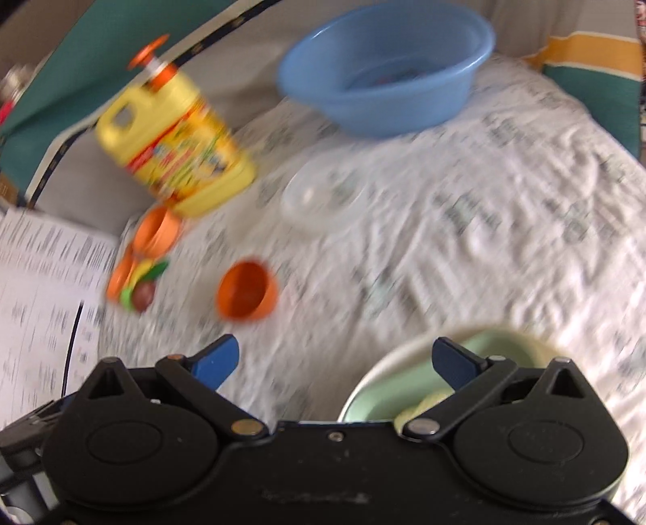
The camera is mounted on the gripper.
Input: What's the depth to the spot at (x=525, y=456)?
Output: 40 mm
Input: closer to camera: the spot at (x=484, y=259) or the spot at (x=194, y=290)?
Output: the spot at (x=484, y=259)
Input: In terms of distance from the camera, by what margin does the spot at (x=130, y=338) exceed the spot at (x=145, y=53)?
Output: 150 mm
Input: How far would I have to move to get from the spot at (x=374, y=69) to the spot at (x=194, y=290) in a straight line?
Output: 430 mm
